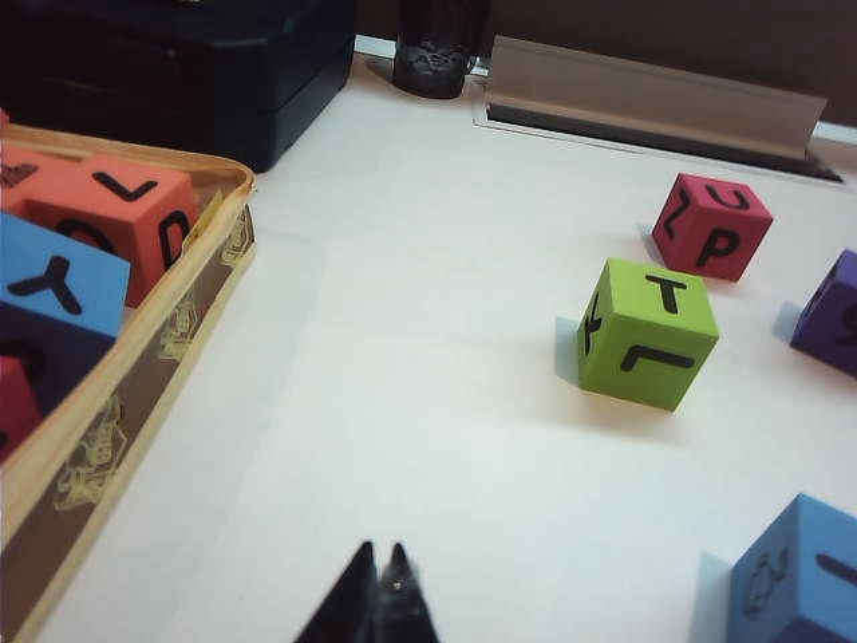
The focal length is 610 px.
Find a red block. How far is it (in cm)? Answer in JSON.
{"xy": [711, 225], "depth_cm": 40.0}
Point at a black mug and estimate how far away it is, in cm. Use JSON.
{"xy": [437, 47], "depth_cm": 59.3}
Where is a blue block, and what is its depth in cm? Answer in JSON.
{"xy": [798, 576], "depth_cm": 18.7}
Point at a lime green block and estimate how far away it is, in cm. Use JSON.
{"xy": [647, 334], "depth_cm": 28.4}
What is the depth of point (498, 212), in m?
0.447
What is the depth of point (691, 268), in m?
0.422
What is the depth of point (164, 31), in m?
0.359
